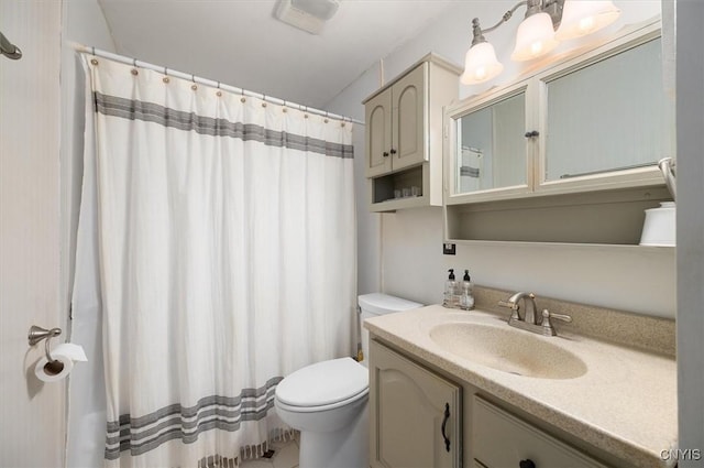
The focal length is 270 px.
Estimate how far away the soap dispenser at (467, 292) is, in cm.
124.2
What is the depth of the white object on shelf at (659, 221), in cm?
71.2
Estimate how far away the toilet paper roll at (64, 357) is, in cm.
71.8
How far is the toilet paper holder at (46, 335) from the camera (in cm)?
69.5
